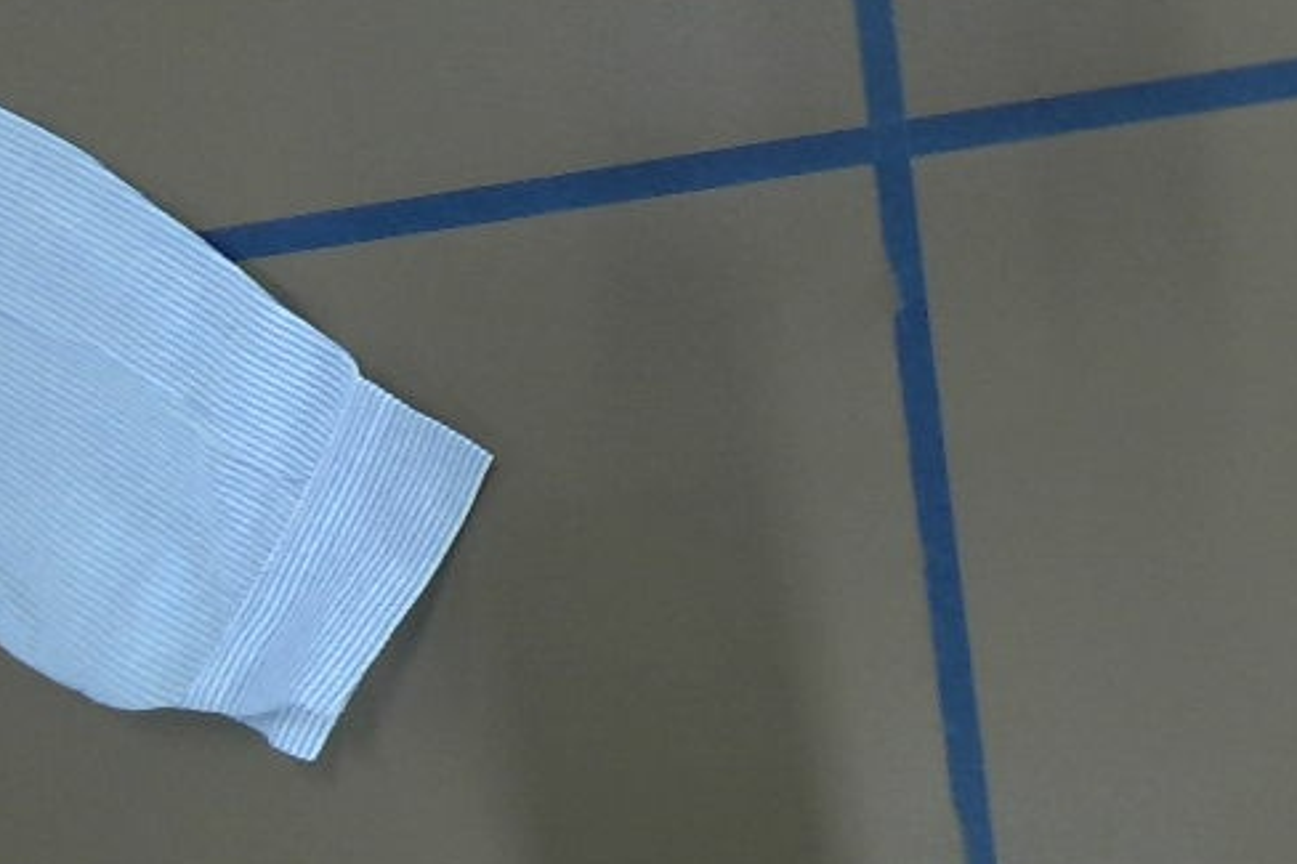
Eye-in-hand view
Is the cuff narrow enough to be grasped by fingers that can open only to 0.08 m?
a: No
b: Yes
b
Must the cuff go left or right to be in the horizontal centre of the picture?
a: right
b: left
a
